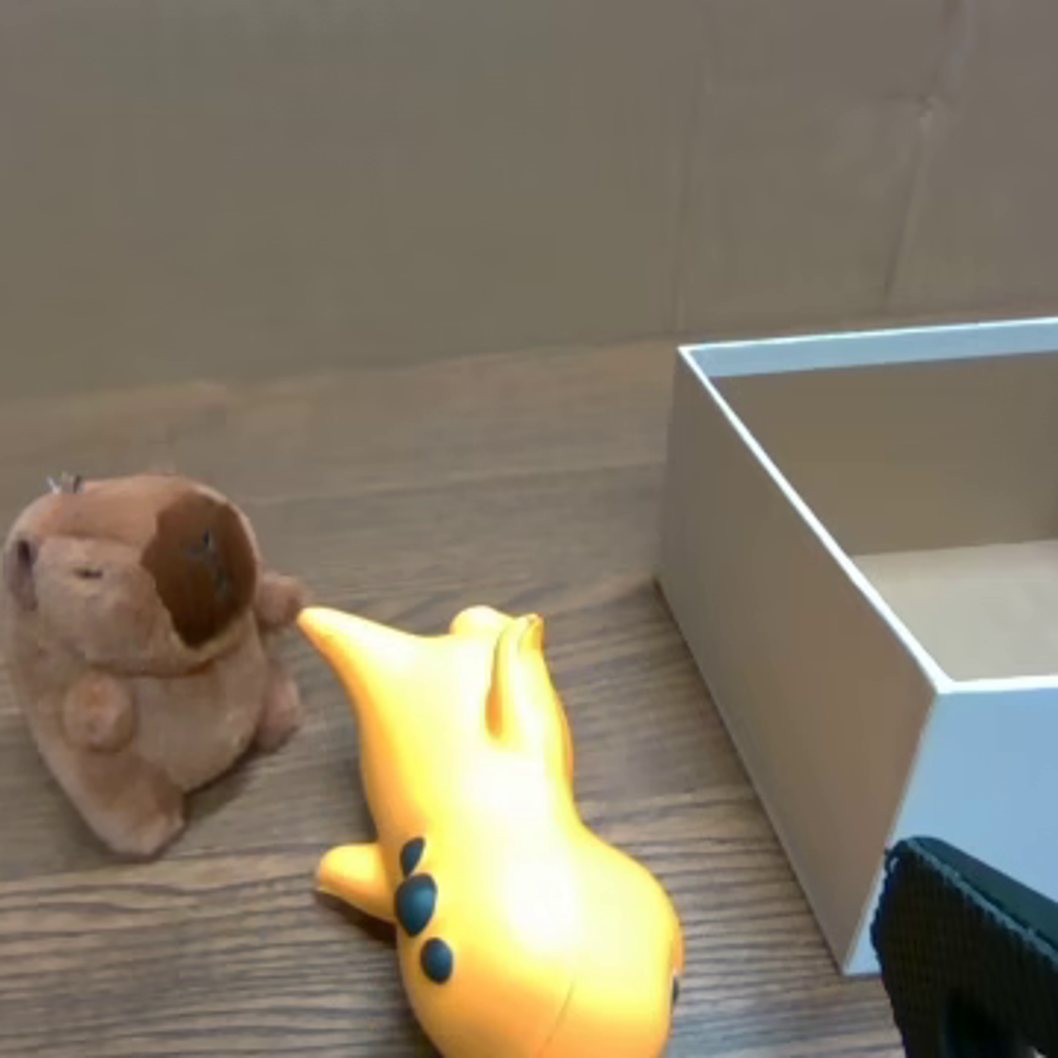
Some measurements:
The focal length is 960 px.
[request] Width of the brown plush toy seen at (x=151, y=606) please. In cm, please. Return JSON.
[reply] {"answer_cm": 8.5}
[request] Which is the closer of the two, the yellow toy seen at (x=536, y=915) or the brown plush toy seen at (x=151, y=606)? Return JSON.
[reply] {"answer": "yellow toy"}
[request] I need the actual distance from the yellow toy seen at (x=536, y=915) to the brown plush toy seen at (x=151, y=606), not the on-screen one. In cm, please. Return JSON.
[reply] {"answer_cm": 12.8}
